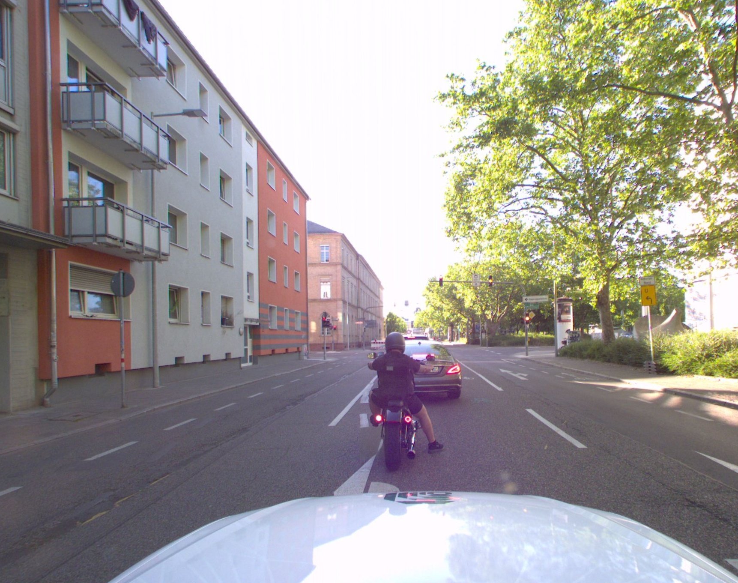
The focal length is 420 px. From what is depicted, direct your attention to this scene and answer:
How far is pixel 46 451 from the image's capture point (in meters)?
6.66

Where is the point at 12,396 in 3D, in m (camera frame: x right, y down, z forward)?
(-7.54, 2.27, 9.57)

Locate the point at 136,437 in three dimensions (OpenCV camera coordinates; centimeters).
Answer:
(-384, 245, 721)

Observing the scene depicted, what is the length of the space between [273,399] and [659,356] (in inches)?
528

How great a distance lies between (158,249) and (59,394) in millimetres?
4431

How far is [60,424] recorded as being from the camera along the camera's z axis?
8.50 meters

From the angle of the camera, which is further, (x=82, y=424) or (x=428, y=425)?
(x=82, y=424)

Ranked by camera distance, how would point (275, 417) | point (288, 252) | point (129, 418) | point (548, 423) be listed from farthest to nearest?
point (288, 252) → point (129, 418) → point (275, 417) → point (548, 423)

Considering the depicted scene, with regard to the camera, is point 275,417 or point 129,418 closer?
point 275,417

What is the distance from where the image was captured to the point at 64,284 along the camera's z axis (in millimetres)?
10930

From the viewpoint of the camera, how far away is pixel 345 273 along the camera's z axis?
2087 inches

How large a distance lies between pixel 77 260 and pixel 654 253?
73.7ft

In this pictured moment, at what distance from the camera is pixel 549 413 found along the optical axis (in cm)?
753

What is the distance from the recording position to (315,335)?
49.4 meters

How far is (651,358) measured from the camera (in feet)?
47.4

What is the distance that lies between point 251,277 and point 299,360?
816cm

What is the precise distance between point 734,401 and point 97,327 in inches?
612

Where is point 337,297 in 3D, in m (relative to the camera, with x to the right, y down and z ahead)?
(-3.37, 0.87, 49.47)

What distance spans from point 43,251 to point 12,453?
551 centimetres

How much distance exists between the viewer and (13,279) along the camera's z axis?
32.6 ft

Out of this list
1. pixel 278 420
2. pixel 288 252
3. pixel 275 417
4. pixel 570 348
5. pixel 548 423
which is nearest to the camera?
pixel 548 423

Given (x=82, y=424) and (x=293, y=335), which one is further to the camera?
(x=293, y=335)

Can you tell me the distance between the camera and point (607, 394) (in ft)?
31.8
